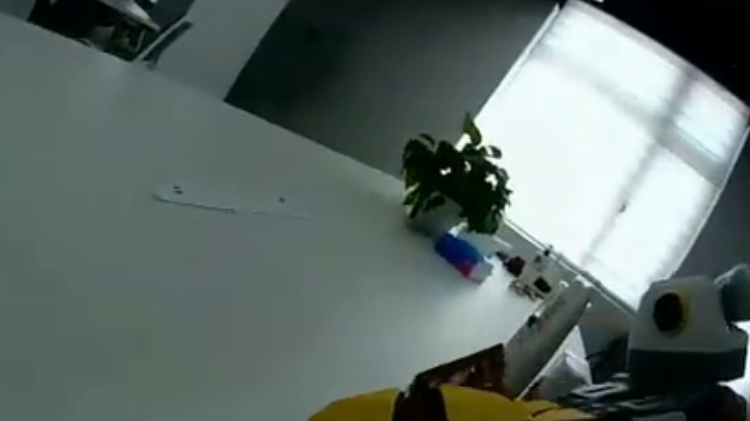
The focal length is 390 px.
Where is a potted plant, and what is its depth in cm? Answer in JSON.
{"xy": [454, 180], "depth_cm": 109.6}
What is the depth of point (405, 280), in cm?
62.9
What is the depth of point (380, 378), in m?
0.33
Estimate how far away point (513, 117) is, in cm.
262.4
